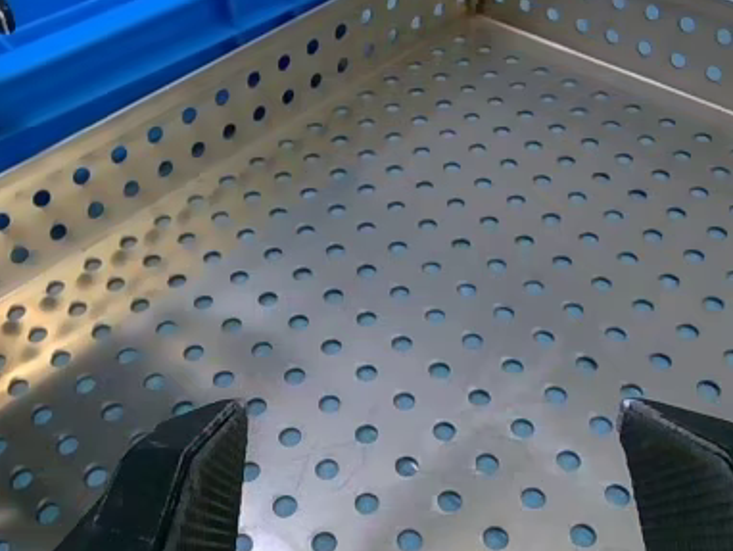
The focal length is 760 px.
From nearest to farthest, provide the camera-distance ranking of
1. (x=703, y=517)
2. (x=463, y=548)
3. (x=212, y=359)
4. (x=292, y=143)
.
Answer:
(x=703, y=517), (x=463, y=548), (x=212, y=359), (x=292, y=143)

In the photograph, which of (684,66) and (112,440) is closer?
(112,440)

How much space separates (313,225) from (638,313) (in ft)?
0.361

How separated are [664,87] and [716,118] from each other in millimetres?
26

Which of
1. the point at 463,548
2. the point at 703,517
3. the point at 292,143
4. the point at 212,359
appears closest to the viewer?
the point at 703,517

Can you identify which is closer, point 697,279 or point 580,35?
point 697,279

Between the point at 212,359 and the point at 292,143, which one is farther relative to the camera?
the point at 292,143

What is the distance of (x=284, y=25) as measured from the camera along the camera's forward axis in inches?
11.35

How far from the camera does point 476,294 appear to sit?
238mm

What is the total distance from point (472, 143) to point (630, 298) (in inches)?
3.59

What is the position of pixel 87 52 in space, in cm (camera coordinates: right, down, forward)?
(-9.2, -7.3, 25.2)

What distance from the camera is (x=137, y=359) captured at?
0.228 m

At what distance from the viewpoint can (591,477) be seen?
0.192 metres

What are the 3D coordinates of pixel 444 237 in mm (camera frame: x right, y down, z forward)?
(26, -12, 257)

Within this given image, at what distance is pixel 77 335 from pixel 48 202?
47 mm

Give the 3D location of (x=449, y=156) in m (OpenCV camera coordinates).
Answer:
(0.031, -0.044, 0.287)

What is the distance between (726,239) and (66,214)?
8.54 inches

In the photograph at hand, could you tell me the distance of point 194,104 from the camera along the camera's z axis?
0.274m

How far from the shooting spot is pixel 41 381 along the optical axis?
224 millimetres

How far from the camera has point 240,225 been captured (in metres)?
0.268

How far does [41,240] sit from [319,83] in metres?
0.127

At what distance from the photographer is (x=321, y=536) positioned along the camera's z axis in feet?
0.609

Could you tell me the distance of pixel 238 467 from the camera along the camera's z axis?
93mm
